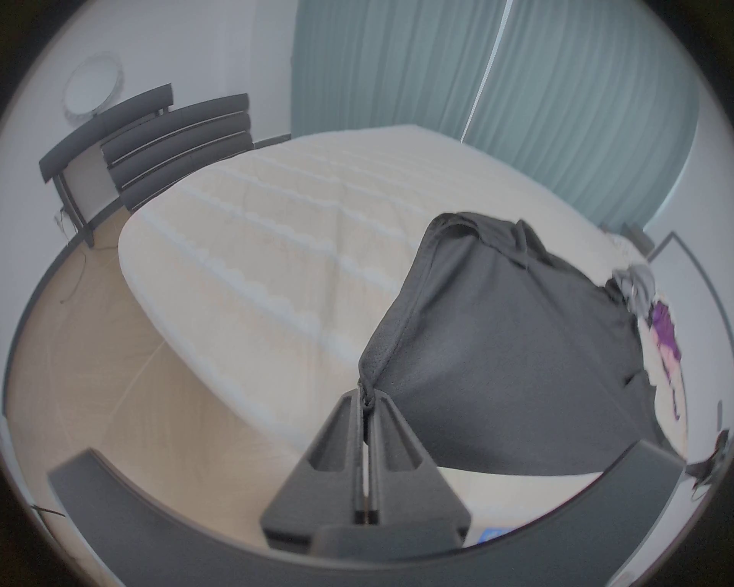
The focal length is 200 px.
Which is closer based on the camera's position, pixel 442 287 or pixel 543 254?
pixel 442 287

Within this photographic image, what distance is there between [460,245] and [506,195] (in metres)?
0.41

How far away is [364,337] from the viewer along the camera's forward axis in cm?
15.2

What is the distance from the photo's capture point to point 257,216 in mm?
213

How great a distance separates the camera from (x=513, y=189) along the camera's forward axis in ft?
1.67

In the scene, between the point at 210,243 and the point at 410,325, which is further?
the point at 210,243

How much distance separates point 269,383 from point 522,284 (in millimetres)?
276

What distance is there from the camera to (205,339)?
13.0 cm

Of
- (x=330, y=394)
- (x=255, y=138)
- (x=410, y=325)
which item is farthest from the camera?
(x=255, y=138)

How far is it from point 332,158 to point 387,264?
1.013ft

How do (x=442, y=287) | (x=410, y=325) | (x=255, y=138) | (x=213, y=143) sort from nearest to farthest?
(x=410, y=325) < (x=442, y=287) < (x=213, y=143) < (x=255, y=138)

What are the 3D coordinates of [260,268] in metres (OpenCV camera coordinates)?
(-0.099, -0.024, 0.171)

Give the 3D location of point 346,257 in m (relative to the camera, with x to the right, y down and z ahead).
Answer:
(-0.020, -0.037, 0.196)

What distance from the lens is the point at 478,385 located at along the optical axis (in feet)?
0.41

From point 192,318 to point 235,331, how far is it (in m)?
0.05

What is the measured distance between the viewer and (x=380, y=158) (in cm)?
40.0

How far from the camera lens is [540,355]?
144 mm

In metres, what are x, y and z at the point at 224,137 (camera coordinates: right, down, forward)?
(-1.174, -1.294, 1.143)

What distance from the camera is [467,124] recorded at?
1025 millimetres

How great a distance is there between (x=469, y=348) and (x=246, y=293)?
190 mm

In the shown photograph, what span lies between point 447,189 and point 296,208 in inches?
11.60

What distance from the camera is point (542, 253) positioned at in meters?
0.24

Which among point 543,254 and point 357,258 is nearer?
point 357,258
